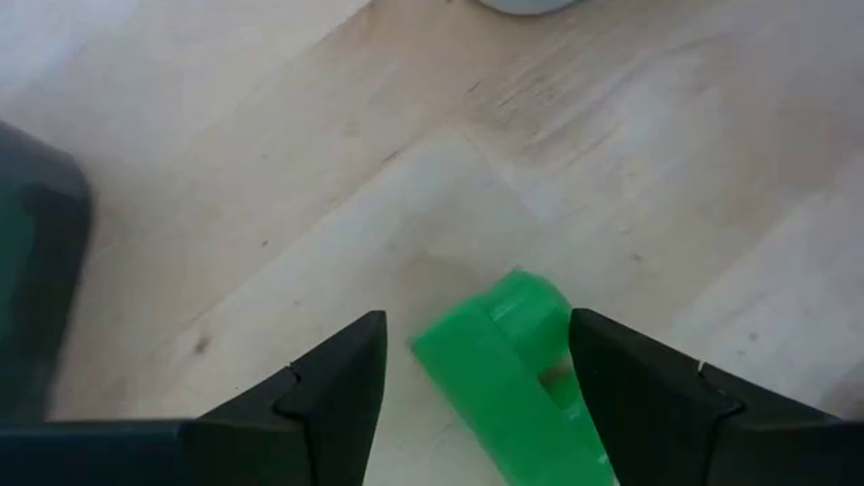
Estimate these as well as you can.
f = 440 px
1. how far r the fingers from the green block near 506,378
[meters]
My estimate: 0.018 meters.
